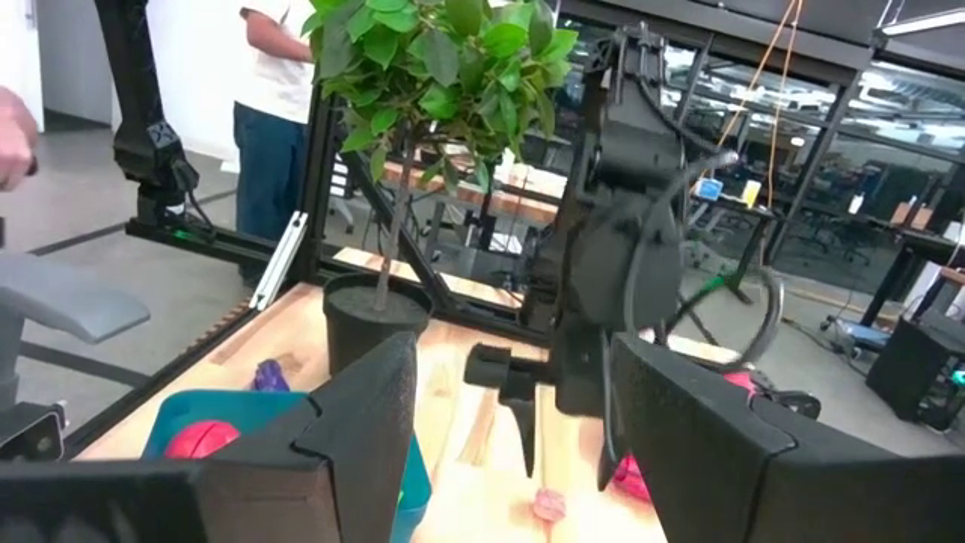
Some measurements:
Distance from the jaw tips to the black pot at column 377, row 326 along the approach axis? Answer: 33.7 cm
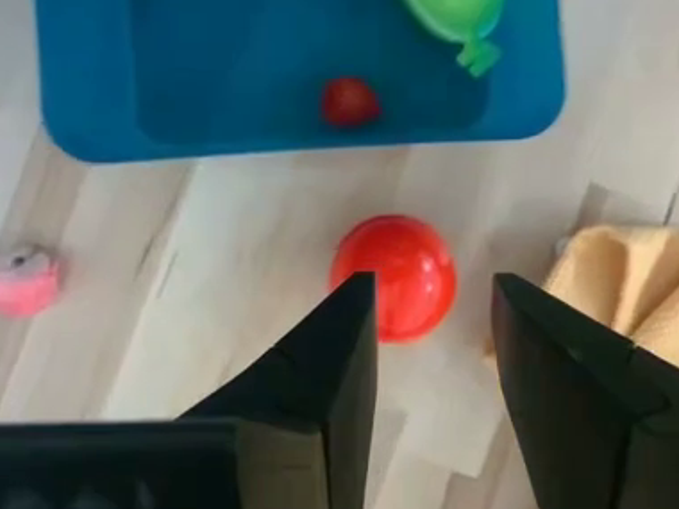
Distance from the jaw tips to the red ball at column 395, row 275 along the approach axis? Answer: 11.5 cm
